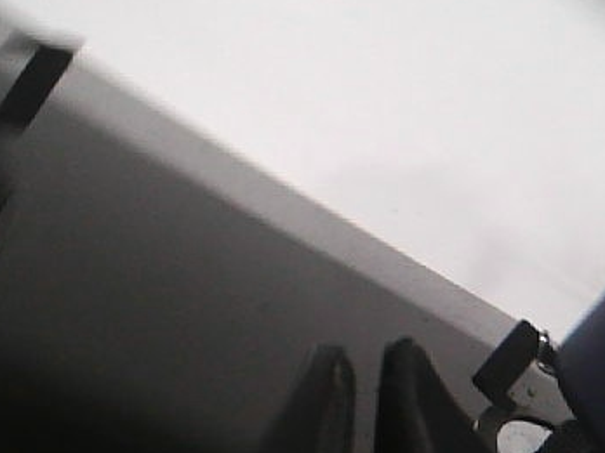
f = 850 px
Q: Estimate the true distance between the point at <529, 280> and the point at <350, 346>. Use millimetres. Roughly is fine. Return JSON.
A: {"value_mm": 269}
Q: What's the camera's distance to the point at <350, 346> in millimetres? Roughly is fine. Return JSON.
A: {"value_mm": 486}
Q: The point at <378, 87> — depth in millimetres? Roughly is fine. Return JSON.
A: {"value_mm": 614}
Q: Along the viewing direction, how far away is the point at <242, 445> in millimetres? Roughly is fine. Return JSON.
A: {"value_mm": 358}
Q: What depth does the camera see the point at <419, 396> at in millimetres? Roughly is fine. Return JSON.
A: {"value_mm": 96}
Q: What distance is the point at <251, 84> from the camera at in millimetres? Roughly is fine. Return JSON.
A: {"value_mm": 603}
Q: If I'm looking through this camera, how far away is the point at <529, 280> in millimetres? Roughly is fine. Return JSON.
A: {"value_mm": 701}
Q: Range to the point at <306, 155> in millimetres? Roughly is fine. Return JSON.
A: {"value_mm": 633}
